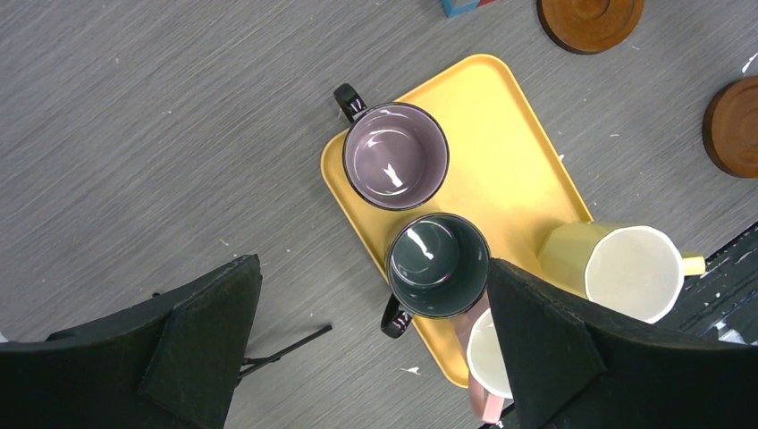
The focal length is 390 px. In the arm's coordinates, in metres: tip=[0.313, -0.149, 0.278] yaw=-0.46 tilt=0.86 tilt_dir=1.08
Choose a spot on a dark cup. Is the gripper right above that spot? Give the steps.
Dark cup: pixel (438, 255)
Going straight down, the gripper lands at: (366, 230)
Offset right in the picture ≈ 0.075 m
Offset up in the picture ≈ -0.025 m
Picture right, in the arm's axes = (cos(yaw), sin(yaw)) = (cos(-0.46), sin(-0.46)) = (0.896, -0.444)
Picture up, in the arm's axes = (-sin(yaw), cos(yaw)) = (0.444, 0.896)
Move = offset right · picture right + offset up · picture up = 0.075 · (0.896, -0.444) + (-0.025) · (0.444, 0.896) = (0.056, -0.056) m
Goal = tip + move = (0.313, -0.149) + (0.056, -0.056) = (0.369, -0.205) m
Distance to move = √(0.056² + (-0.056)²) = 0.079 m
Lined up (within 0.02 m)? 0.079 ≥ 0.02, so no
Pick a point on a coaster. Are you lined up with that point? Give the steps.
Coaster: pixel (588, 26)
Going straight down, the gripper lands at: (366, 230)
Offset right in the picture ≈ 0.232 m
Offset up in the picture ≈ 0.213 m
Picture right, in the arm's axes = (cos(yaw), sin(yaw)) = (cos(-0.46), sin(-0.46)) = (0.896, -0.444)
Picture up, in the arm's axes = (-sin(yaw), cos(yaw)) = (0.444, 0.896)
Move = offset right · picture right + offset up · picture up = 0.232 · (0.896, -0.444) + 0.213 · (0.444, 0.896) = (0.302, 0.088) m
Goal = tip + move = (0.313, -0.149) + (0.302, 0.088) = (0.615, -0.061) m
Distance to move = √(0.302² + 0.088²) = 0.315 m
Lined up (within 0.02 m)? 0.315 ≥ 0.02, so no
